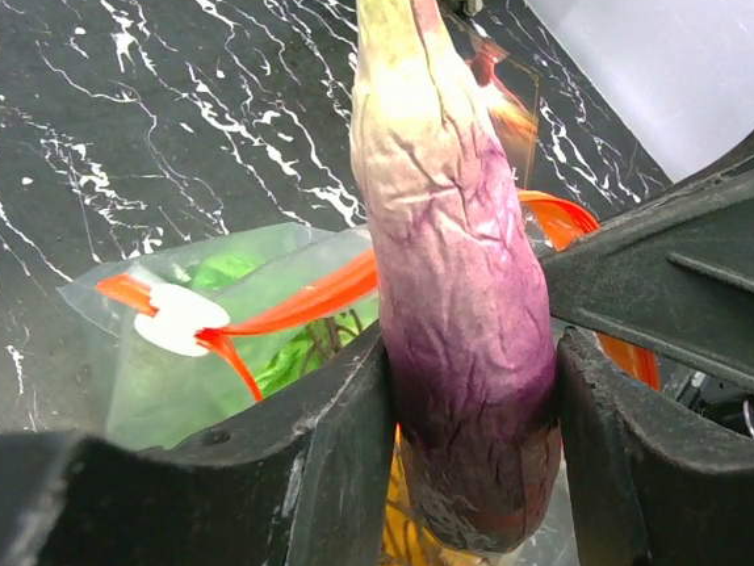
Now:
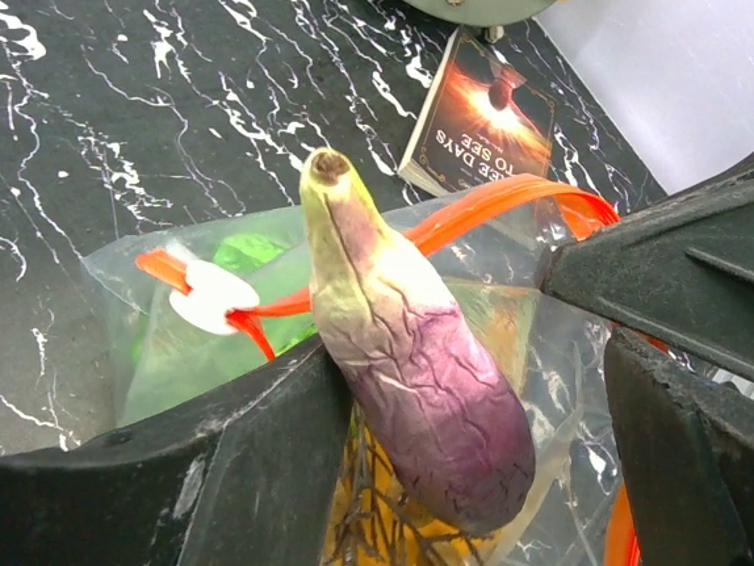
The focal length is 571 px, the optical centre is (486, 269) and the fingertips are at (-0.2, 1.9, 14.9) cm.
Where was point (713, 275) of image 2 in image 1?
[696, 279]
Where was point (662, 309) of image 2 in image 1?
[645, 316]
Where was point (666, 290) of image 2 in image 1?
[648, 297]
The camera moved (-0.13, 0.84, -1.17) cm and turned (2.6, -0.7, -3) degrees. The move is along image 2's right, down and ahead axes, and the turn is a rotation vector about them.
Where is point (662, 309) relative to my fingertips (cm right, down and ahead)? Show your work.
In image 1: (645, 316)
Lens distortion: small
With the camera's turn undone = (645, 316) rotated by (-2.6, 0.7, 3) degrees = (650, 351)
Parallax in y = 351 − 309 = 42 px
Pixels from centre = 351 − 269 = 82 px
Depth = (focal length × move down − pixels from centre × move ahead) / parallax = (571 × 0.84 − 82 × (-1.17)) / 42 = (479.64 − (-95.94)) / 42 = 575.58 / 42 = 13.7 cm
Right of the camera = (x − centre x) × depth / focal length = (662 − 486) × 13.7 / 571 = 4.2 cm
Down from the camera = (y − centre y) × depth / focal length = (309 − 269) × 13.7 / 571 = 1.0 cm
From the fingertips = (right, down, depth) − fingertips = (4.2, 1.0, 13.7) − (-0.2, 1.9, 14.9) = (4.4, -0.9, -1.2) cm
Is that point where the fingertips would close? maybe
